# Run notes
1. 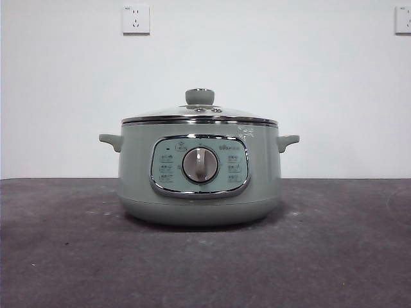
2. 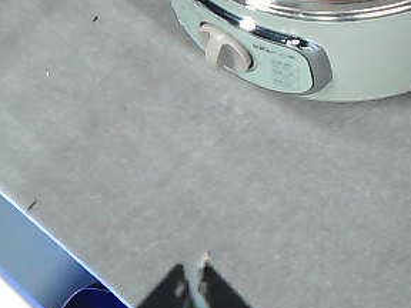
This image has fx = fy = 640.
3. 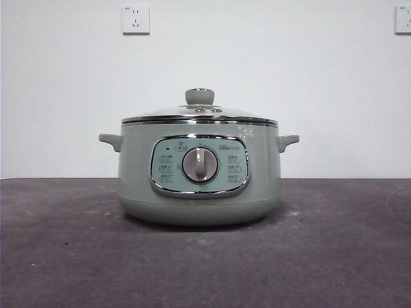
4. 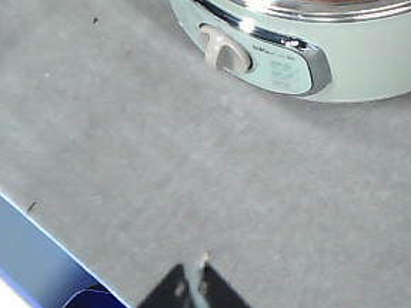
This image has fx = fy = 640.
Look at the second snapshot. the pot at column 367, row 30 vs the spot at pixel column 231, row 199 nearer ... the pot at column 367, row 30
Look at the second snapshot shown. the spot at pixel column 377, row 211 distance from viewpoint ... 43.1 centimeters
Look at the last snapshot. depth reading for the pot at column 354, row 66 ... 37.6 centimeters
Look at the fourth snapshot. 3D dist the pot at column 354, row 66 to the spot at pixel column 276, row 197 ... 11.6 centimeters
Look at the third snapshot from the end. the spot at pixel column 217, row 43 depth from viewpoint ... 38.6 centimeters
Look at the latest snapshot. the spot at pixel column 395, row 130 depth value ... 44.6 centimeters
